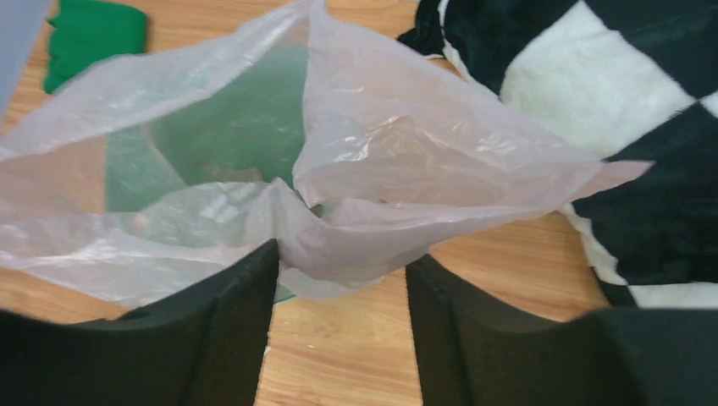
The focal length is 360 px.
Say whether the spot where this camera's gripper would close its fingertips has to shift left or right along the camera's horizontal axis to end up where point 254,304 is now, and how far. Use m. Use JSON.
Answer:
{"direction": "left", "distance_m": 0.022}

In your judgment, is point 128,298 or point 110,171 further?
point 110,171

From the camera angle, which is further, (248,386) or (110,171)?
(110,171)

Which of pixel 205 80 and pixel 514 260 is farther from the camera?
pixel 514 260

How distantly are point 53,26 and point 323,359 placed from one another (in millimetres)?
698

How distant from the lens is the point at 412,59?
127 millimetres

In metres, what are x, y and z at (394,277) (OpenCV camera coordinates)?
(0.053, 0.105, 0.505)

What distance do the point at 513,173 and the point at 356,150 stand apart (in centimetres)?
4.8

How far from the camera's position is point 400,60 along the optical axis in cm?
12.8

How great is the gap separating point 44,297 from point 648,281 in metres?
0.790

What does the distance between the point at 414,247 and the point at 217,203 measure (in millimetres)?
183

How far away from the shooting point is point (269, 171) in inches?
17.02

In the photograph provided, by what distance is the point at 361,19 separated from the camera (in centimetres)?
60.4

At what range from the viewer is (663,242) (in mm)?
325

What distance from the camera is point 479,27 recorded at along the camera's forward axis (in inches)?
17.71

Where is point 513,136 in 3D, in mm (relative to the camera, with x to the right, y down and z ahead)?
(48, -19, 109)

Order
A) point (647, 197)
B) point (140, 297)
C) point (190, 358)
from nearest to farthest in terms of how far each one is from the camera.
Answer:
1. point (190, 358)
2. point (140, 297)
3. point (647, 197)

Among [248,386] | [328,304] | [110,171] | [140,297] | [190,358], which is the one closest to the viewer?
[190,358]

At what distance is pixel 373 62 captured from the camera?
13.0cm

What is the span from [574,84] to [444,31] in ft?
0.738

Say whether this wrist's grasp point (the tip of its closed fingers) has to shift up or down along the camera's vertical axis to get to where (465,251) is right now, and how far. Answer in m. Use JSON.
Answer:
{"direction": "down", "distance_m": 0.051}

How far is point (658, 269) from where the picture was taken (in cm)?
34.2

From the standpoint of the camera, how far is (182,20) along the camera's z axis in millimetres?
640

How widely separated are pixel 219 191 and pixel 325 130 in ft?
0.525

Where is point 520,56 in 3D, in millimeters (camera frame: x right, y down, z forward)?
(183, -161, 401)

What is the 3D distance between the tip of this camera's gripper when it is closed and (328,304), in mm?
378

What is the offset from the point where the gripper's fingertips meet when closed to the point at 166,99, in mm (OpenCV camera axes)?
(-102, -78, 57)
